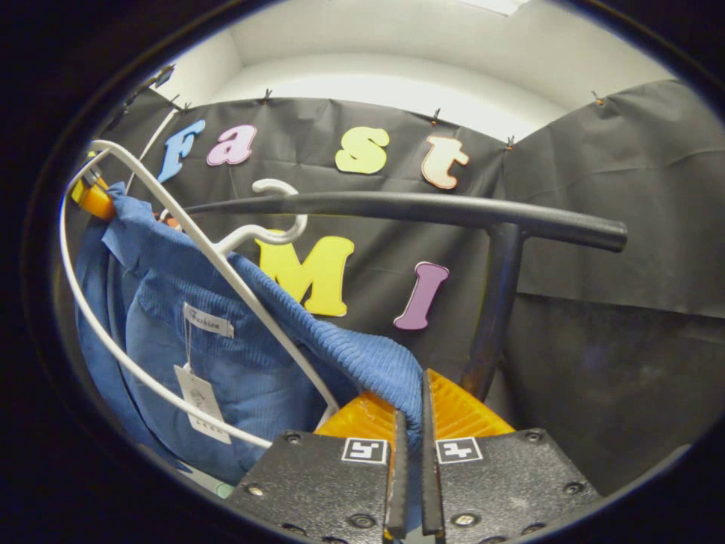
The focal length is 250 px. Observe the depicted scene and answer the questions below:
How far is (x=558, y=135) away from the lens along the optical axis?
0.53 m

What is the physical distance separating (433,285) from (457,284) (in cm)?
9.8

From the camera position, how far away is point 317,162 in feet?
2.67

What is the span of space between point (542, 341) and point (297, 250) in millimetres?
849

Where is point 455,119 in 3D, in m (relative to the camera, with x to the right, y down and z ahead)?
(0.407, -0.873, 0.902)

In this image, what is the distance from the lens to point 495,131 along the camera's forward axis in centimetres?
91.5

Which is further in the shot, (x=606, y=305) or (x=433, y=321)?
(x=433, y=321)

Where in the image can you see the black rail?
[411, 208]

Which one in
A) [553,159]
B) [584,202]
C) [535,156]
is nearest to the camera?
[584,202]

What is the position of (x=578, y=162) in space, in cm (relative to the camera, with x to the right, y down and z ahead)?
(64.2, -41.0, 44.7)

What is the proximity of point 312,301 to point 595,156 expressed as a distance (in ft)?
3.47

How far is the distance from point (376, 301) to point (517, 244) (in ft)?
2.38

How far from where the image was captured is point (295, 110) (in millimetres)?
820

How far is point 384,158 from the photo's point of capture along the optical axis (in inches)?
32.95

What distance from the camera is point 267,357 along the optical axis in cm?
17.2

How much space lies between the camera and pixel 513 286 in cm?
10.9

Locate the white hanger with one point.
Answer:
[216,255]

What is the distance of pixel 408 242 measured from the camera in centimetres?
83.5

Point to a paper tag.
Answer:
[198,401]

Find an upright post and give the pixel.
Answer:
(490, 317)

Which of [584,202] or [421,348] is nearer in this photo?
[584,202]
